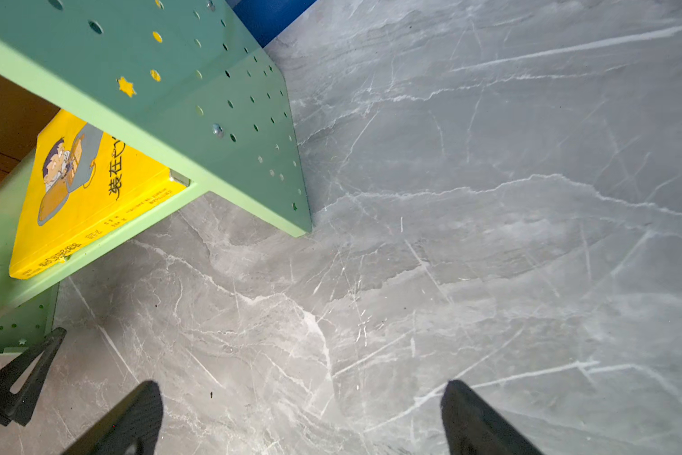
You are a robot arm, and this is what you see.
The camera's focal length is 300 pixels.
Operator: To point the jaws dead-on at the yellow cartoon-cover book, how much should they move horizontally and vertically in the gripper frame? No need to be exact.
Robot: left by 14 centimeters / up by 1 centimeter
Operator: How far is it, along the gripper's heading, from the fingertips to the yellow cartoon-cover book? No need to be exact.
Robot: 15 centimeters
